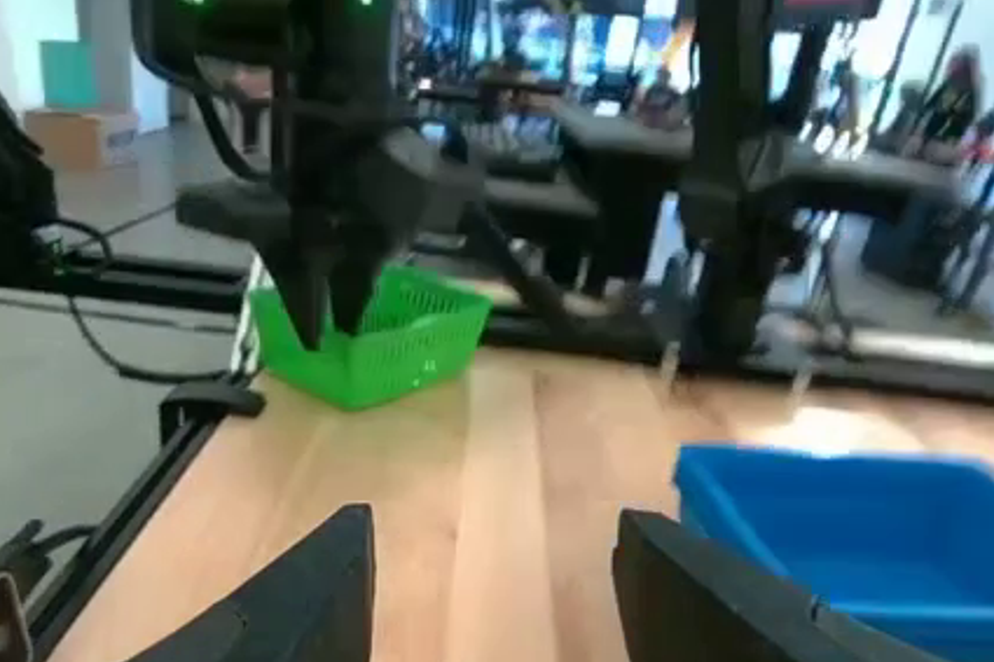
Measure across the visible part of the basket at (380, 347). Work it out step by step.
Physical size ≈ 17.0 cm
Edges: (240, 333), (478, 341)
Apparent size = √((478 - 240)² + (341 - 333)²) = 238 px
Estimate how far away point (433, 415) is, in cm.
50.0
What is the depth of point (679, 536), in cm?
9.3
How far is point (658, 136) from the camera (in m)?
0.930
